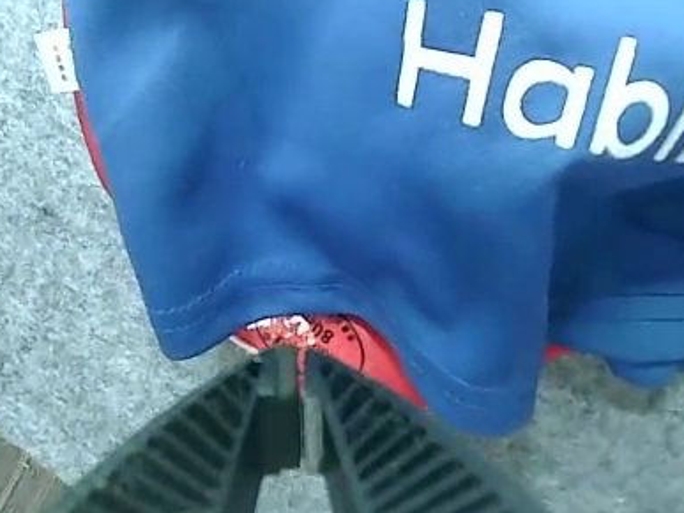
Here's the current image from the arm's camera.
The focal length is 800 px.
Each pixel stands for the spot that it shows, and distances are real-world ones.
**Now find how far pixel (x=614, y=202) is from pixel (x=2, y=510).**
117.6 cm

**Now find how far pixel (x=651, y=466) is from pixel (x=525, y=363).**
8.7 cm

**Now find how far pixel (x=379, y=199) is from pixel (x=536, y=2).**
4.9 cm

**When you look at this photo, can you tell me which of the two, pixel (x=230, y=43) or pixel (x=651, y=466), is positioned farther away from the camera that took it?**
pixel (x=651, y=466)

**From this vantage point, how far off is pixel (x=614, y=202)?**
17.2 cm

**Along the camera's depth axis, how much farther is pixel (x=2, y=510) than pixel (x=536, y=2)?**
101.9 cm

